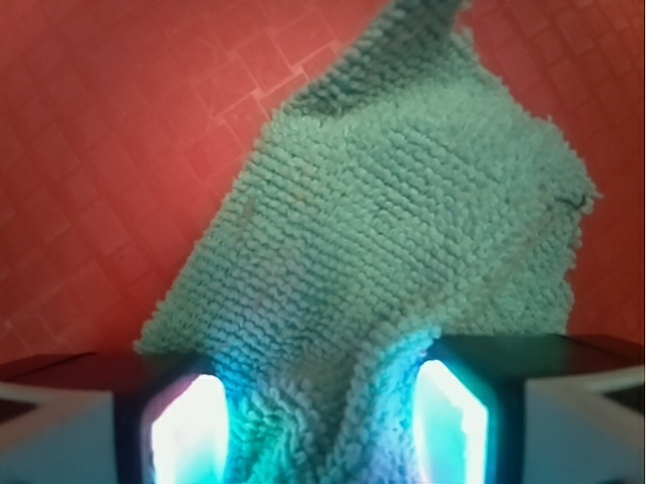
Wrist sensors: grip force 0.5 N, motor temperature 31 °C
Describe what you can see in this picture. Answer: A crumpled green cloth lies on a red surface with a woven-looking pattern, with two glowing gripper fingers at the bottom of the view.
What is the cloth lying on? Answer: A red, textured surface
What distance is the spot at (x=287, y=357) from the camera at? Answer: approximately 0.072 metres
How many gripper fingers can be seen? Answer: Two
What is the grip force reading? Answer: 0.5 N
